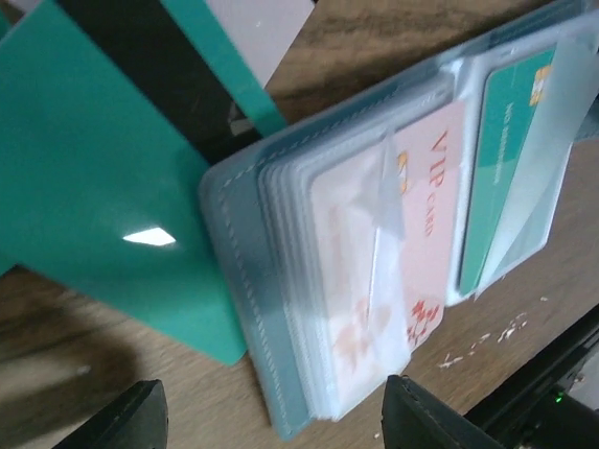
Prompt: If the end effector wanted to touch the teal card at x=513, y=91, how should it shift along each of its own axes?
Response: The hand-frame displacement from the fingertips to the teal card at x=513, y=91 is 6.9 centimetres right, 6.5 centimetres up and 5.4 centimetres forward.

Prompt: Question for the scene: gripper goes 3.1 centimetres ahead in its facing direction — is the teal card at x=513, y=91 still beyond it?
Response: yes

